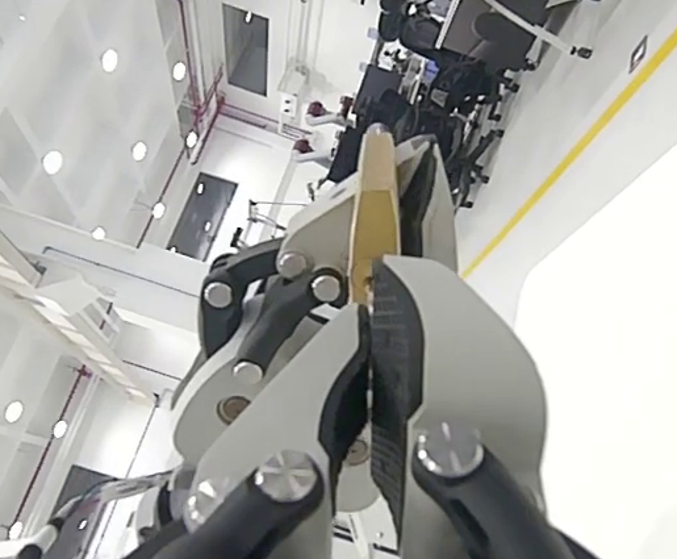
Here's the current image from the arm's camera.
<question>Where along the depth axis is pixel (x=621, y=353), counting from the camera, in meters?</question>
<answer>0.45 meters, roughly.</answer>
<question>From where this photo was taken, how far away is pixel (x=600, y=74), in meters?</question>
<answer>It's 2.93 meters away.</answer>
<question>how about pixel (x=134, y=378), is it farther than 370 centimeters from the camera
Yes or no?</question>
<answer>yes</answer>
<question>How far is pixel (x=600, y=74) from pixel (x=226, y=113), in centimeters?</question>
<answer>I get 549 centimeters.</answer>
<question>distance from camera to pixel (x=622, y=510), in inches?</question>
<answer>Approximately 16 inches.</answer>
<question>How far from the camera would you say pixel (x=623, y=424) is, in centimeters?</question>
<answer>Around 42 centimeters.</answer>
